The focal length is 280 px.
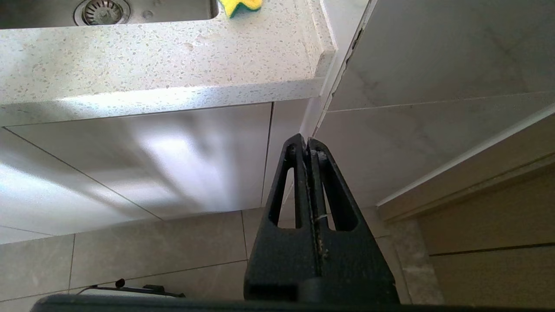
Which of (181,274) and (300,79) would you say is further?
(181,274)

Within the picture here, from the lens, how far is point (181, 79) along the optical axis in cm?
28.7

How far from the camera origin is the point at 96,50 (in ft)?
0.963

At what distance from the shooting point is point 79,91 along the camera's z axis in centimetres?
27.6

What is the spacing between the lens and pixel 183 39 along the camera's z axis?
0.306 metres

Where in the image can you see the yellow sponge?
(230,6)

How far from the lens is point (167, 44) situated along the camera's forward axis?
11.89 inches

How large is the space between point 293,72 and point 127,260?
115.8cm

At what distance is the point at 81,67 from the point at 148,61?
6.7 cm

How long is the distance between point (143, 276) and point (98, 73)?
1.064 meters

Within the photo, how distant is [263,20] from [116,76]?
0.560 ft

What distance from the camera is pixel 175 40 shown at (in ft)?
1.000

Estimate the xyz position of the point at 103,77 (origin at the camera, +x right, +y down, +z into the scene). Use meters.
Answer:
(-0.181, -0.085, 0.283)

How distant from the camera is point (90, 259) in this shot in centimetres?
112.2

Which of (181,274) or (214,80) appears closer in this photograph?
(214,80)

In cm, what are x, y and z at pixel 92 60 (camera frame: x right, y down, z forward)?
(-19.8, -10.5, 28.9)

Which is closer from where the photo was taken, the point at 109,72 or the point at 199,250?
the point at 109,72

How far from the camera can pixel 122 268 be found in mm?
1120
